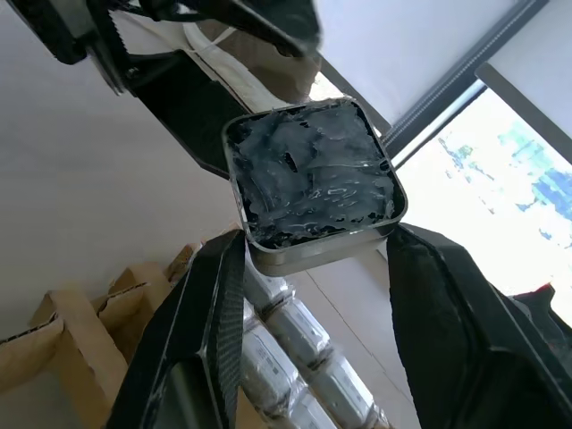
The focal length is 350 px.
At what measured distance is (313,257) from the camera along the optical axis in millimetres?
99

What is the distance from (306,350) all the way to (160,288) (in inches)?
3.98

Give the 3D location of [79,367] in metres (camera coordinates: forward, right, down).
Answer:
(0.155, -0.090, 0.069)

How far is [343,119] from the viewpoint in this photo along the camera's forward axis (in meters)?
0.107

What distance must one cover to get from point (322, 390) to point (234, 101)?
18.0 centimetres

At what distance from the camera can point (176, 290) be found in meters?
0.070

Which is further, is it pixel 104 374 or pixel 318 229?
pixel 104 374

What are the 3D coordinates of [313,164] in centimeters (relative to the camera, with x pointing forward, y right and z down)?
(10.2, 0.9, -1.3)

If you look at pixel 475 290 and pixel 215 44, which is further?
pixel 215 44

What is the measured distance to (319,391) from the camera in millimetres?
220

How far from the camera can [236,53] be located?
0.492 metres

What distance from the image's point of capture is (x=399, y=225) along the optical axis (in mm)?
95

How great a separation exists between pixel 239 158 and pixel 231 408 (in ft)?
0.212

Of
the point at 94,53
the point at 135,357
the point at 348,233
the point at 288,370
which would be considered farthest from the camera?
the point at 288,370

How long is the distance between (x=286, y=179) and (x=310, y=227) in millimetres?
16

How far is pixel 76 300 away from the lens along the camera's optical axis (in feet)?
0.532

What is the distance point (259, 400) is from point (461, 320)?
158 millimetres

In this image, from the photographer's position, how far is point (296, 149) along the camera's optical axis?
0.104m

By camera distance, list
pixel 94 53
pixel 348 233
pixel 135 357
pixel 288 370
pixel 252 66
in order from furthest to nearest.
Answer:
1. pixel 252 66
2. pixel 288 370
3. pixel 94 53
4. pixel 348 233
5. pixel 135 357

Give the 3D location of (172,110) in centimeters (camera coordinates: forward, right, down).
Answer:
(13.7, -4.3, -3.9)

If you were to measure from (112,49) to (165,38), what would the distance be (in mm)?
464

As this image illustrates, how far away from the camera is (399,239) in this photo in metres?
0.093

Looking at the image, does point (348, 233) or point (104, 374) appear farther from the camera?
point (104, 374)
